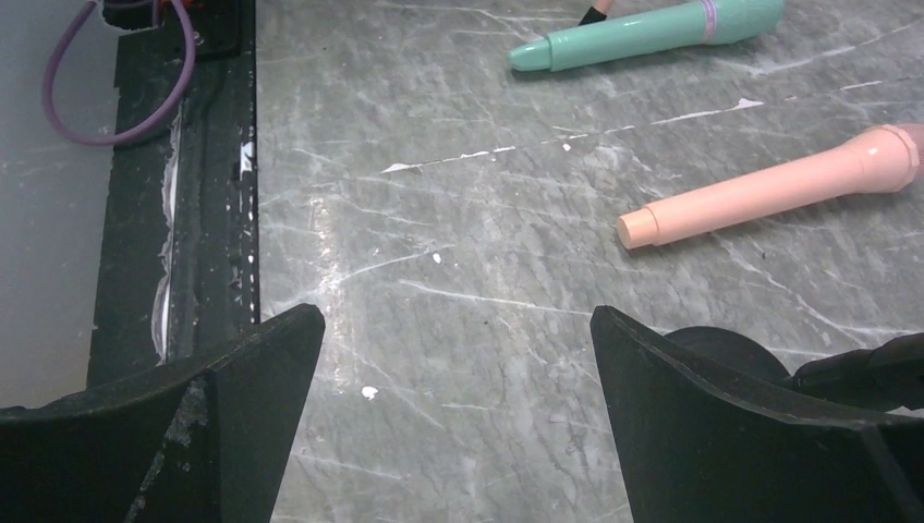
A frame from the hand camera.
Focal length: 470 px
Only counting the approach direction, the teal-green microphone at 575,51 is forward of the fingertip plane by 12.2 inches.
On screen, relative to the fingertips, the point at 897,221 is higher.
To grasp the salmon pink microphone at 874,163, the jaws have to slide right.
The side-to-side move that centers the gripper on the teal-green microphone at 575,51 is 3.7 inches to the right.
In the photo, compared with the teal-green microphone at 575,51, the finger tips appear lower.
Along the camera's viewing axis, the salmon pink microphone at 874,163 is 13.0 inches out.
